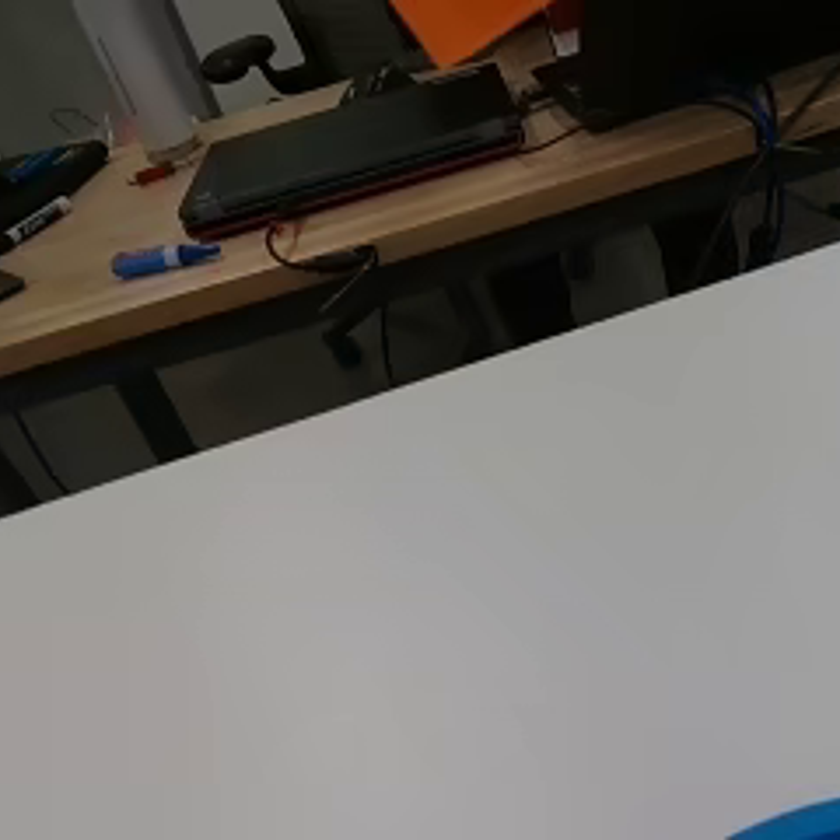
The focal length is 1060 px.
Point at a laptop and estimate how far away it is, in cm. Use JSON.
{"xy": [456, 120], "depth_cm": 112.7}
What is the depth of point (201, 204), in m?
1.098
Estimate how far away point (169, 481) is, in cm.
52.6
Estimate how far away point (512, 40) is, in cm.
143.7
